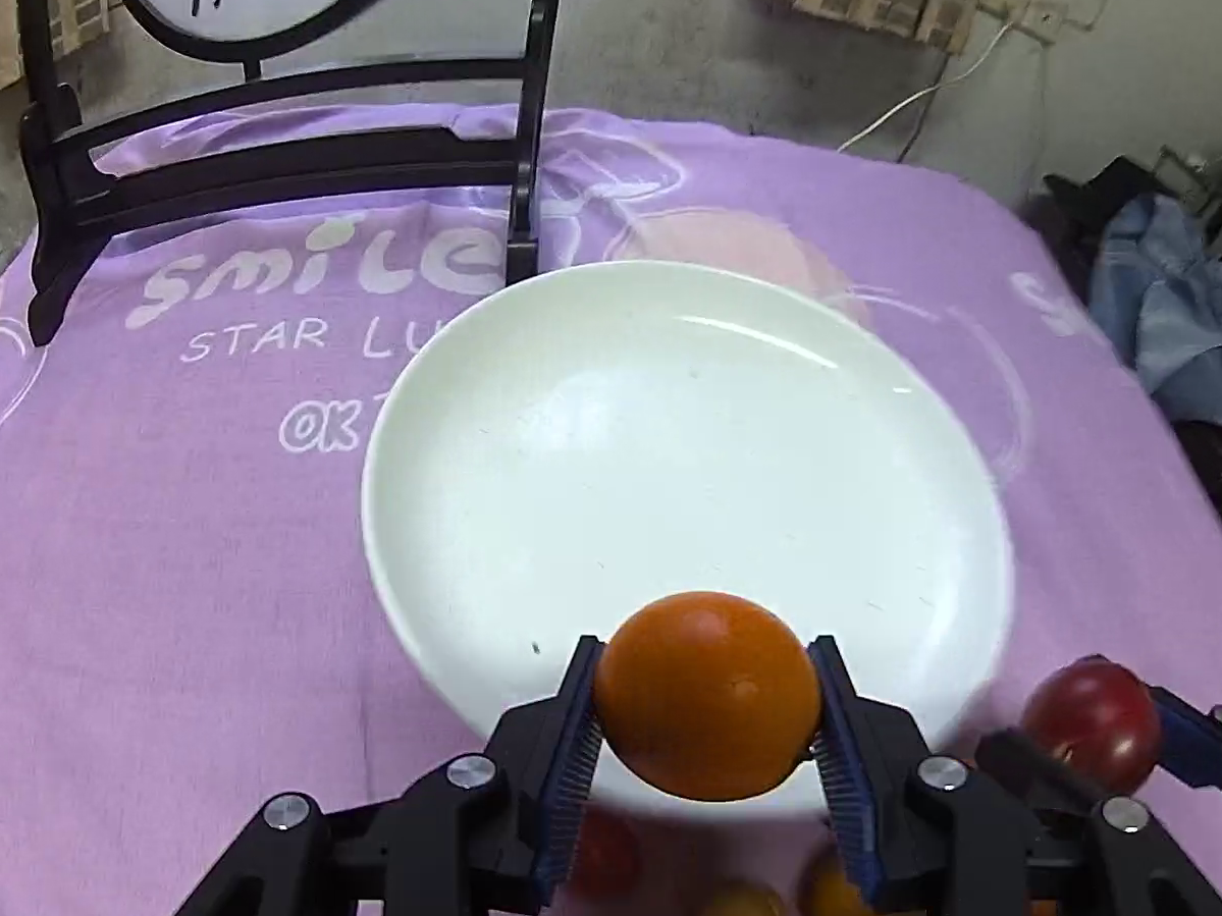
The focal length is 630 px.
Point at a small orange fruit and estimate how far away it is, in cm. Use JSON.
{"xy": [704, 683], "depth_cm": 9.4}
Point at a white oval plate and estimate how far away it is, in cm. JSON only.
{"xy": [608, 439], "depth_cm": 26.3}
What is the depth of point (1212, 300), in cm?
78.8
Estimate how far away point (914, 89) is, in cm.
87.1
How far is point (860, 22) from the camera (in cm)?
62.0
